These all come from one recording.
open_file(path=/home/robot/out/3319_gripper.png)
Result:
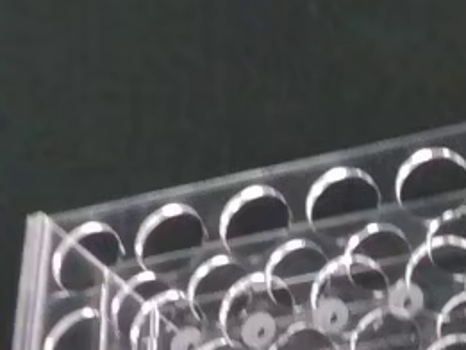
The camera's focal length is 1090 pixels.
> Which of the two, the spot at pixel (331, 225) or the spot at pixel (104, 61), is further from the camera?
spot at pixel (104, 61)
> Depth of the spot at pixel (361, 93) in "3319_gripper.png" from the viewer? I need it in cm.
37.7
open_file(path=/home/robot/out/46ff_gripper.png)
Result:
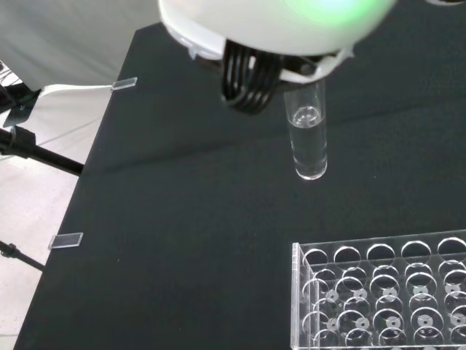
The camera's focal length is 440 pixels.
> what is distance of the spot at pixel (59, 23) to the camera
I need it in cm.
166.1
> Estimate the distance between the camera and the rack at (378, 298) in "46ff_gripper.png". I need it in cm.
37.1
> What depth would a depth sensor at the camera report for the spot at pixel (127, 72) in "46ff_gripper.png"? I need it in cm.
74.0
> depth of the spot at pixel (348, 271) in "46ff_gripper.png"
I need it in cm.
38.8
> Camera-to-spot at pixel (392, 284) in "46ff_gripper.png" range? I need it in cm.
37.4
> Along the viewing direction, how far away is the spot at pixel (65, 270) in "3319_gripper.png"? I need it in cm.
31.4
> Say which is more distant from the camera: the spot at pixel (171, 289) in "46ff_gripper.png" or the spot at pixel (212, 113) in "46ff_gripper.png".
spot at pixel (212, 113) in "46ff_gripper.png"
